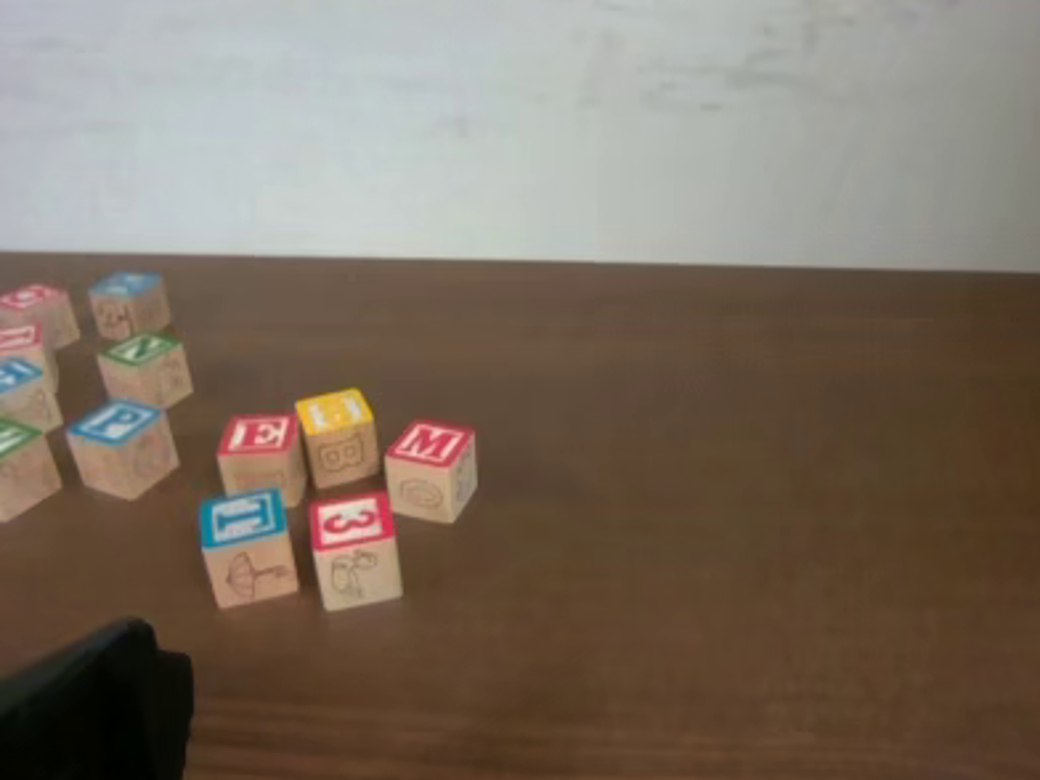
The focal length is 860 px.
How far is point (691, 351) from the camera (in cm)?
51.5
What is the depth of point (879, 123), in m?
0.58
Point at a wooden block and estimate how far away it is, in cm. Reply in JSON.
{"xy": [431, 455], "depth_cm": 36.8}
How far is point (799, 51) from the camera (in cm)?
55.7
